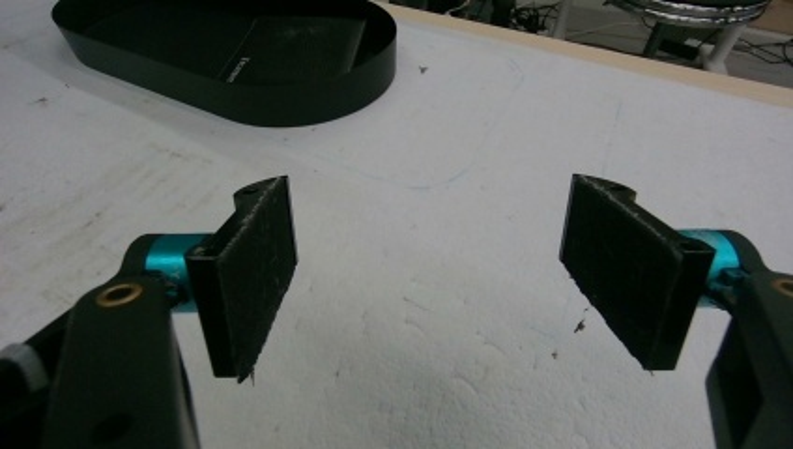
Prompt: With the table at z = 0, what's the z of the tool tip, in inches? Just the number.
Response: 2.6

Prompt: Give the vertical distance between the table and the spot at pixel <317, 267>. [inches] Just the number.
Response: 0.0

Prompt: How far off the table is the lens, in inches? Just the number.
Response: 6.1

